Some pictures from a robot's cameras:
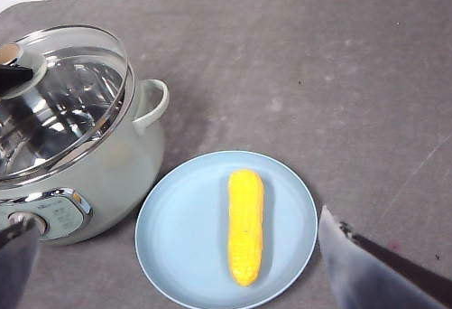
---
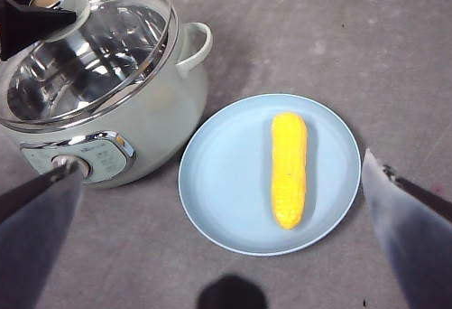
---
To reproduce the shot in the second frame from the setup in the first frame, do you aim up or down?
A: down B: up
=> A: down
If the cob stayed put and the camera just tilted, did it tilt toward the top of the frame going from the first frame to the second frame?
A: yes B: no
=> B: no
